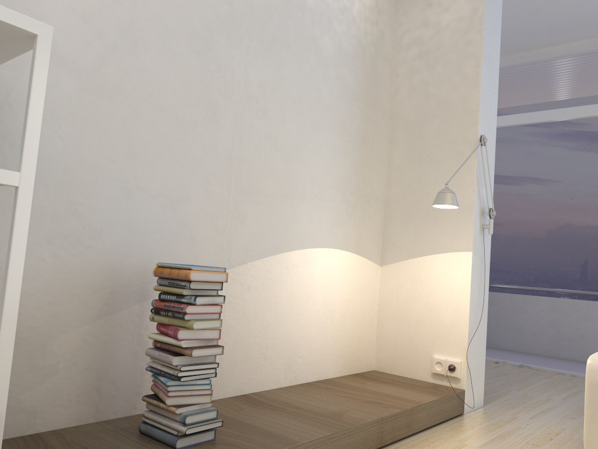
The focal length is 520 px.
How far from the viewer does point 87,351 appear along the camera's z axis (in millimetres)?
2168

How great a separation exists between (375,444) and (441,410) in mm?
771

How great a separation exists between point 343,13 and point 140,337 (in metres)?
2.54

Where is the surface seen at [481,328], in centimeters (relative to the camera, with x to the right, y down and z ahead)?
(130, 74, 368)

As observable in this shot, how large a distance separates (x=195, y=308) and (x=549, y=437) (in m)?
2.35

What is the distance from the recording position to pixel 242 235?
9.36ft

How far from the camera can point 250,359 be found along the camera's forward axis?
2.91 m

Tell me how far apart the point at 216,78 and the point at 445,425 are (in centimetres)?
243

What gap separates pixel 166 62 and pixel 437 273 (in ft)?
7.59

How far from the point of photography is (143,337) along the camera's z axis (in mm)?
2377

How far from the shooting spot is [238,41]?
2.82 metres

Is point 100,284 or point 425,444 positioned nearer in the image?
point 100,284

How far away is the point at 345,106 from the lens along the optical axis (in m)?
3.61

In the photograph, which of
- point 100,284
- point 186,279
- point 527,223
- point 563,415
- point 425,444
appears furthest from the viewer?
point 527,223

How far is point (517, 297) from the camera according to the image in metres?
6.85

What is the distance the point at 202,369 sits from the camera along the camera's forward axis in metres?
2.07

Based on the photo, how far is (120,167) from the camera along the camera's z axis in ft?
7.48

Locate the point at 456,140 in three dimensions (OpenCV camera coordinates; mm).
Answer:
(1131, -600, 3707)

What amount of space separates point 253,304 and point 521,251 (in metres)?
8.35

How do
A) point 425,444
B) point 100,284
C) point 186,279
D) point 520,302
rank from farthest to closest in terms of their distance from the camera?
point 520,302 > point 425,444 > point 100,284 > point 186,279

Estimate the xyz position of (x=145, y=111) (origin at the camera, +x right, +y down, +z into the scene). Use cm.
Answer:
(-70, -52, 238)

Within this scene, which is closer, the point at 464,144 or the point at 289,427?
the point at 289,427

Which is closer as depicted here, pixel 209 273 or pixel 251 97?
pixel 209 273
